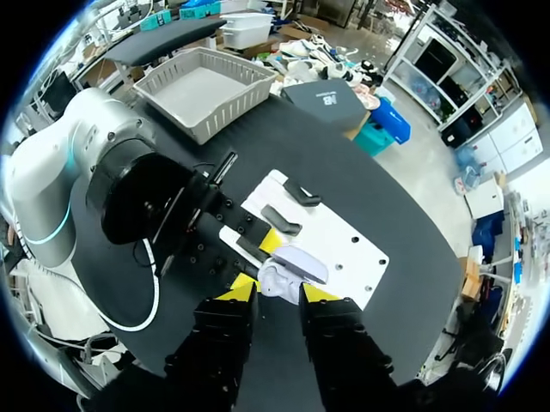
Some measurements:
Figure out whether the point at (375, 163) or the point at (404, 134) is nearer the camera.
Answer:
The point at (375, 163)
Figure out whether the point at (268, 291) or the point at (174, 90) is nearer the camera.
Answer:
The point at (268, 291)
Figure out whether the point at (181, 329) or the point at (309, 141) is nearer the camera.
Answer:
The point at (181, 329)
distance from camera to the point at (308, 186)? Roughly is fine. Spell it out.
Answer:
Thirteen inches
